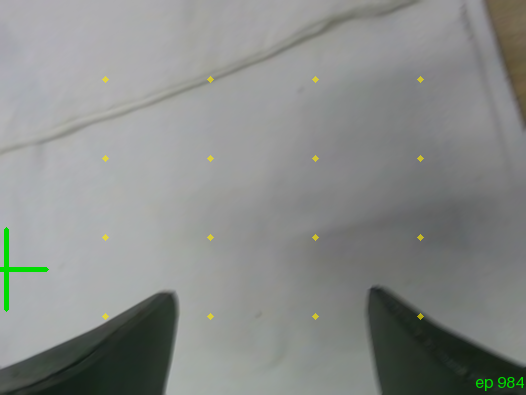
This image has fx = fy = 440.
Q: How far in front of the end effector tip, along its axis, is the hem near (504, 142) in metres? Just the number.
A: 0.038
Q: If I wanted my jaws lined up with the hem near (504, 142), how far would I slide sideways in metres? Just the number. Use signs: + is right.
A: +0.079
